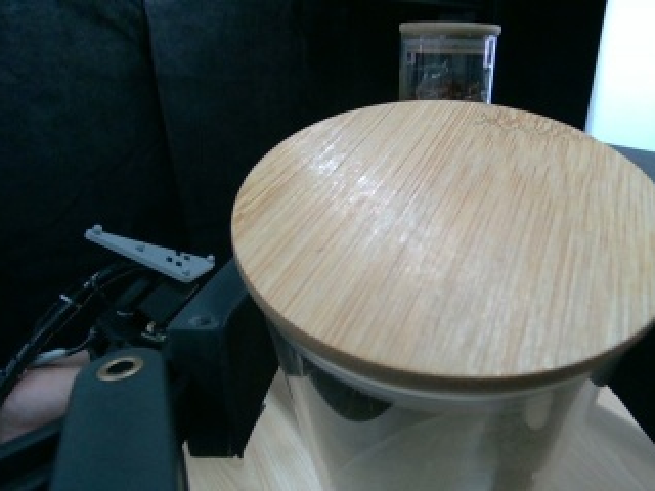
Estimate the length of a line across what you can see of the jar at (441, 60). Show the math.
Physical size ~ 6.4 cm
Endpoints: (400, 59), (494, 63)
Size in pixels = sqrt((494 - 400)**2 + (63 - 59)**2) = 94 px
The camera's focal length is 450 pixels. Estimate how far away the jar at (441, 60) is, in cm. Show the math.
Distance = focal length * physical size / size in pixels = 450 * 6.4 / 94 = 30.6 cm
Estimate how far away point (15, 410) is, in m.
0.30
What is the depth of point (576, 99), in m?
1.53
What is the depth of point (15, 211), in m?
0.94
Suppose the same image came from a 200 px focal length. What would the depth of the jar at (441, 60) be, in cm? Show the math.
Distance = focal length * physical size / size in pixels = 200 * 6.4 / 94 = 13.6 cm
